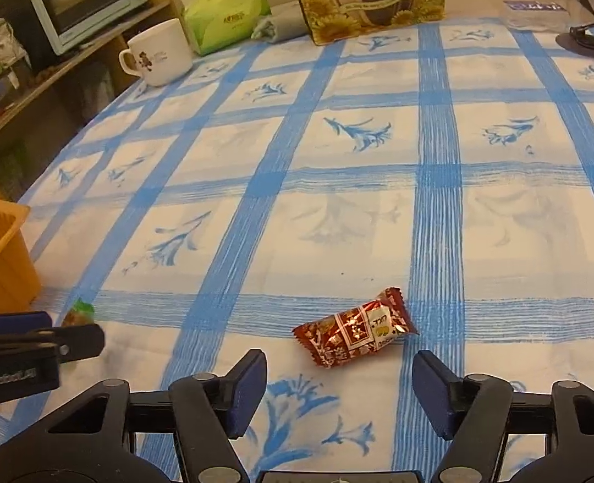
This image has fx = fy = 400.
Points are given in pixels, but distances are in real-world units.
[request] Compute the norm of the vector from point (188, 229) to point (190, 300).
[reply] 67 millimeters
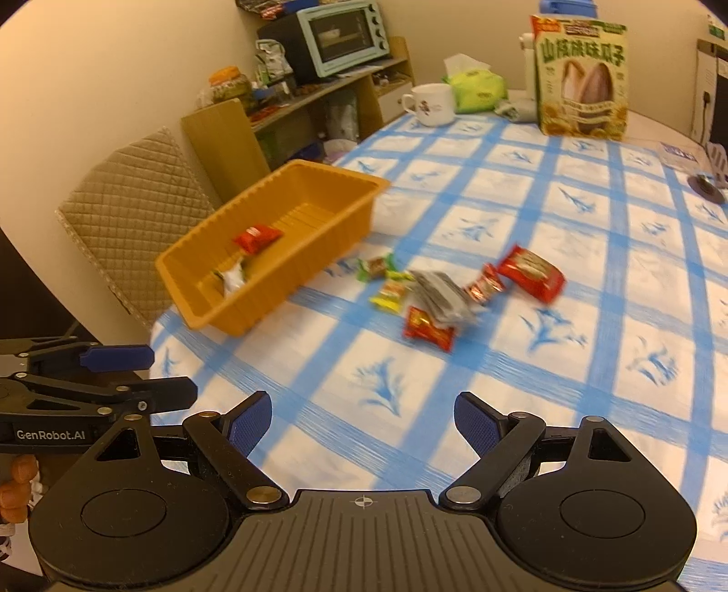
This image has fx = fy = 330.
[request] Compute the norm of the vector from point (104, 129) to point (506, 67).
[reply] 1476 millimeters
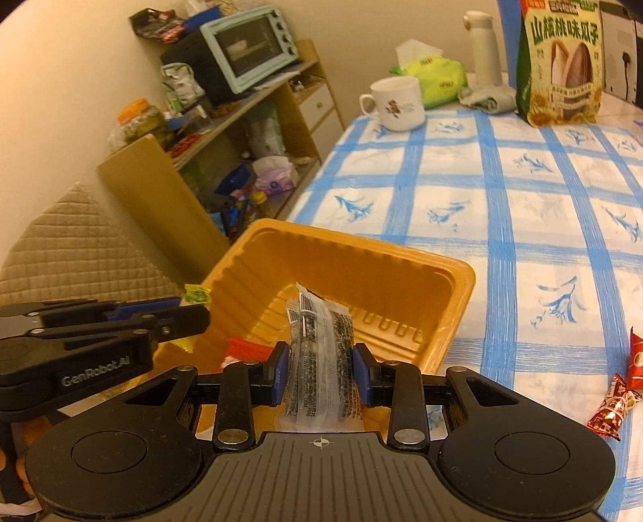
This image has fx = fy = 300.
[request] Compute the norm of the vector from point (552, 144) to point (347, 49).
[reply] 1030 millimeters
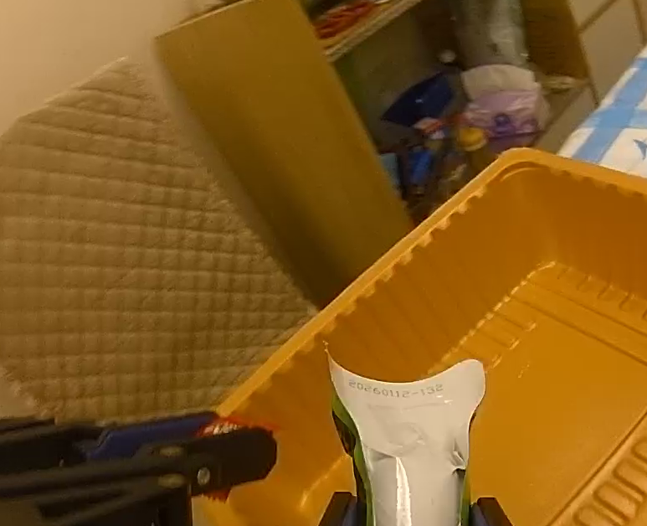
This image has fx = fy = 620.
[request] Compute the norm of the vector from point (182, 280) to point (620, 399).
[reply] 738 millimeters
